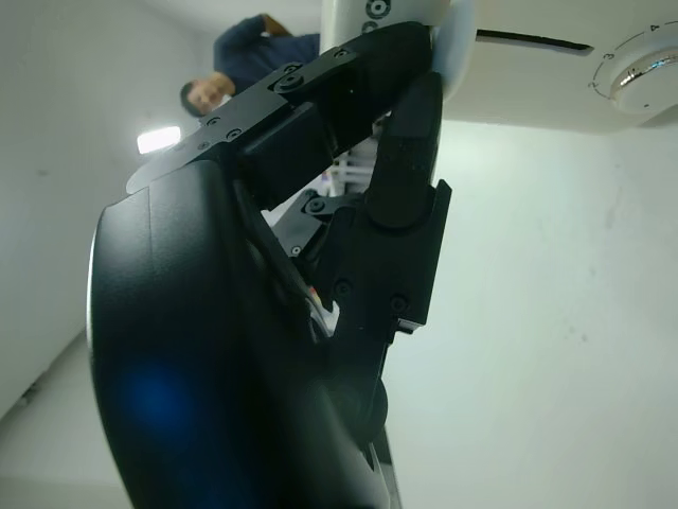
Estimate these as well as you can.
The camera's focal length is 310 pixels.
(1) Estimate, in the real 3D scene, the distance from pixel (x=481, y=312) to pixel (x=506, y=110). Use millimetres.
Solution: 201 millimetres.
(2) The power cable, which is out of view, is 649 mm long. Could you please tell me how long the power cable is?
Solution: The power cable is 649 mm long.
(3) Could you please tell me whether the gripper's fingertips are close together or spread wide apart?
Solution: Close together
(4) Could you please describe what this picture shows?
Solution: A black robotic gripper is close to a white appliance with a numbered dial and a dark slot, in a pale room with a person in the background.
